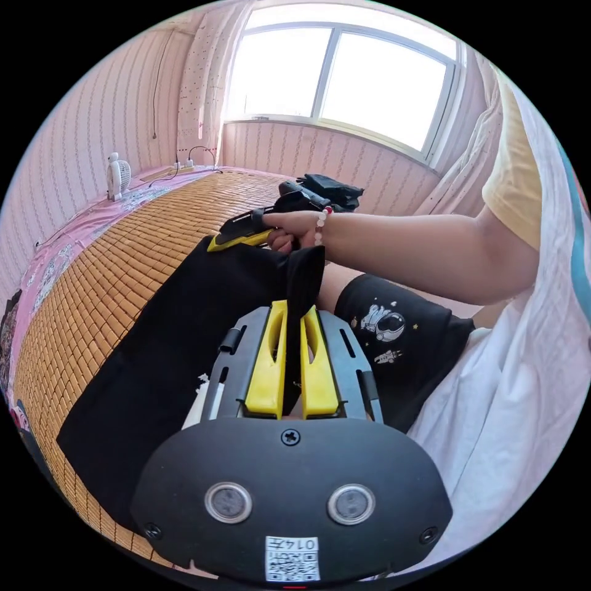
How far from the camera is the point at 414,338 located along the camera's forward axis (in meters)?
0.19

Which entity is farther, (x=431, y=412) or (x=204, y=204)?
(x=204, y=204)

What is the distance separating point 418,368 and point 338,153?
1.62 metres

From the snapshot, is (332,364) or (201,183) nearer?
(332,364)

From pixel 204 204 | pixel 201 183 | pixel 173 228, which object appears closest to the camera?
pixel 173 228

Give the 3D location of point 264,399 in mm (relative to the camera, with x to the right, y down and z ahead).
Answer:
(-13, 39, 61)

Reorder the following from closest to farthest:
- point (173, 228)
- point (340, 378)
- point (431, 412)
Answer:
point (340, 378) → point (431, 412) → point (173, 228)

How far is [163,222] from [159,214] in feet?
0.31

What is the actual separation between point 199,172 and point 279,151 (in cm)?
79.0

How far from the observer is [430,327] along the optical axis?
18.4 centimetres

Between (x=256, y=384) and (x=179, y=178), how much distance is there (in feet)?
4.29

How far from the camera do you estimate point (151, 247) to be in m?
0.38

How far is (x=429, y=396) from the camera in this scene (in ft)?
0.41

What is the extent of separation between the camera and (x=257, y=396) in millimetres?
62

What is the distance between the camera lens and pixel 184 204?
0.55 metres

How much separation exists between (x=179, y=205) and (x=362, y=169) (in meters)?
1.39

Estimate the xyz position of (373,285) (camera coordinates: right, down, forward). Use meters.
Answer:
(0.139, -0.027, 0.293)

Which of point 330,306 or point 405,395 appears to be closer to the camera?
point 405,395

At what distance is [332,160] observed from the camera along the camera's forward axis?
46.05 inches

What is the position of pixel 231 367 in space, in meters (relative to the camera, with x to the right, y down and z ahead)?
(-0.030, 0.030, 0.072)

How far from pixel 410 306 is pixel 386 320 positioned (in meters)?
0.04

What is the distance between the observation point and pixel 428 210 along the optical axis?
1088 mm

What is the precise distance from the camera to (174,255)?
367 mm
